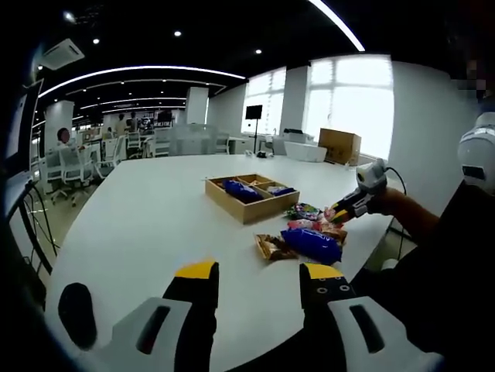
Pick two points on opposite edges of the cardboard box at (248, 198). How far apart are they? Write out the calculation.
Physical size ≈ 23.5 cm
Opposite edges: (215, 202), (298, 194)
Size in pixels = √((298 − 215)² + (202 − 194)²) = 83 px
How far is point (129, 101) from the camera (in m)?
4.137
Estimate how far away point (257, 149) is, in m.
3.954
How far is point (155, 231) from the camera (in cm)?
27.5
